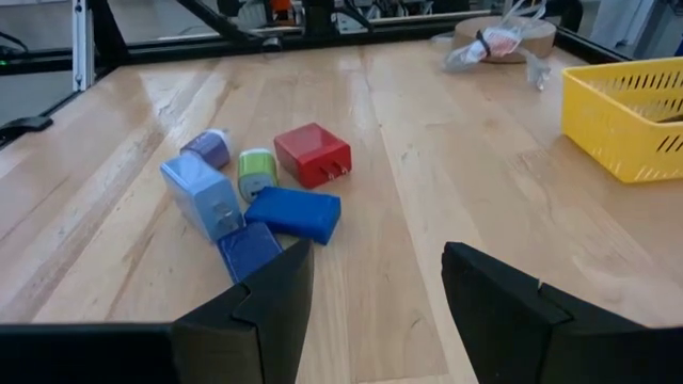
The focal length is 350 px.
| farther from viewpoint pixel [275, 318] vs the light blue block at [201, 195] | light blue block at [201, 195] |
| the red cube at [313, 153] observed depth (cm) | 28.2 |
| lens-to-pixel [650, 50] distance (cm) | 246.4 |
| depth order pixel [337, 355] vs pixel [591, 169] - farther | pixel [591, 169] |
